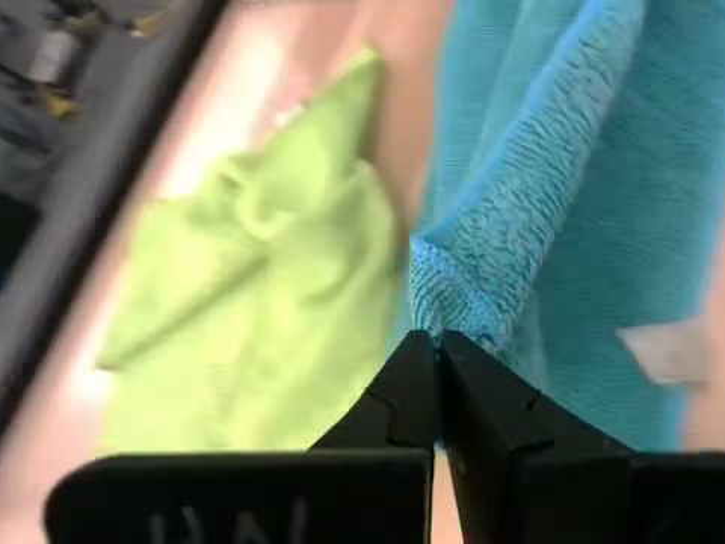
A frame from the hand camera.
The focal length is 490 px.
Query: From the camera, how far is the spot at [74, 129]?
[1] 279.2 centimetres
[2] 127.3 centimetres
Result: 1
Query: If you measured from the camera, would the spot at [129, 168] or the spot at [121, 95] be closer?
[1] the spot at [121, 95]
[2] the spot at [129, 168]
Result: 2
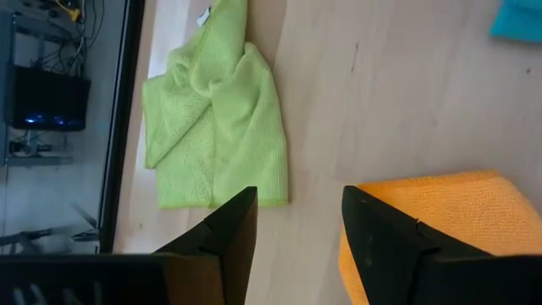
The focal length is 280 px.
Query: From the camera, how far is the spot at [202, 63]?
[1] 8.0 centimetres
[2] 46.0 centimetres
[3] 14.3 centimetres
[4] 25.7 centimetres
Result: 4
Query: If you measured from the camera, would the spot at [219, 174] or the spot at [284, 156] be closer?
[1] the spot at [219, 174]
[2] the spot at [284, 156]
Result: 2
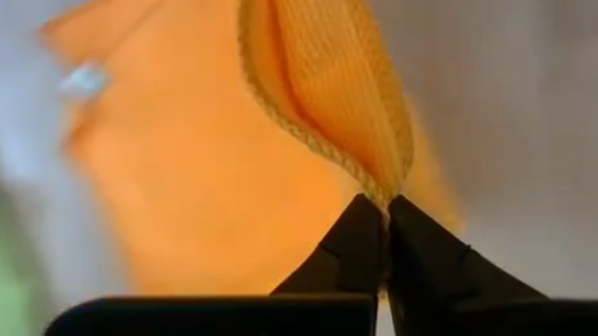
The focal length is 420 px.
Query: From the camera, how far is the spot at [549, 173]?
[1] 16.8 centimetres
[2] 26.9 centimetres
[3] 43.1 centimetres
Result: 1
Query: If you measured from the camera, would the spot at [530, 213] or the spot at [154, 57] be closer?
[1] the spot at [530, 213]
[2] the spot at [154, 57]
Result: 1
